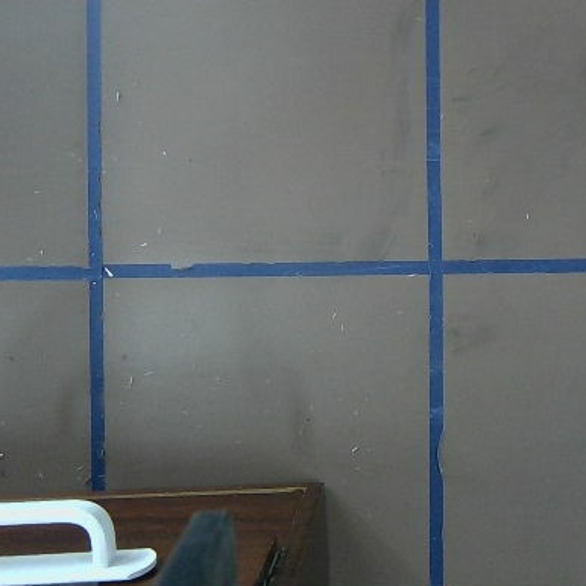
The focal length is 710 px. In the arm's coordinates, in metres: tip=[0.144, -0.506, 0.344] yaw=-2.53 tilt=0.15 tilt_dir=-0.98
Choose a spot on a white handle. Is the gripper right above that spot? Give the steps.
White handle: pixel (105, 563)
Going straight down, the gripper lands at: (411, 372)
Offset right in the image ~ -0.170 m
Offset up in the image ~ -0.087 m
Image right, in the arm's axes = (cos(yaw), sin(yaw)) = (cos(-2.53), sin(-2.53)) = (-0.819, -0.574)
Image up, in the arm's axes = (-sin(yaw), cos(yaw)) = (0.574, -0.819)
Move = offset right * image right + offset up * image up = -0.170 * (-0.819, -0.574) + (-0.087) * (0.574, -0.819) = (0.089, 0.169) m
New position = tip + move = (0.144, -0.506) + (0.089, 0.169) = (0.233, -0.337) m
Distance to move = sqrt(0.089**2 + 0.169**2) = 0.191 m
Lined up (within 0.02 m)? 0.191 >= 0.02, so no
